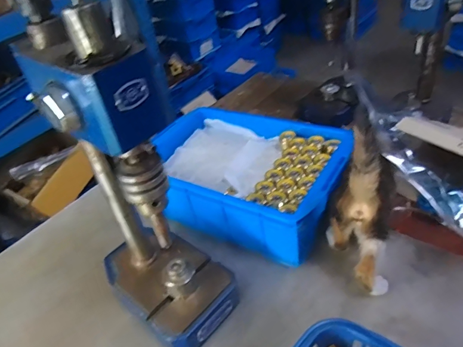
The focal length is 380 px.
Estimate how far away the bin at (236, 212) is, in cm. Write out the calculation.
Opposite edges: (152, 139), (325, 206)
Actual span ~ 33.3 cm
Span in pixels = sqrt((325 - 152)**2 + (206 - 139)**2) = 186 px
Depth = focal length * actual span / span in pixels = 380 * 33.3 / 186 = 68.0 cm
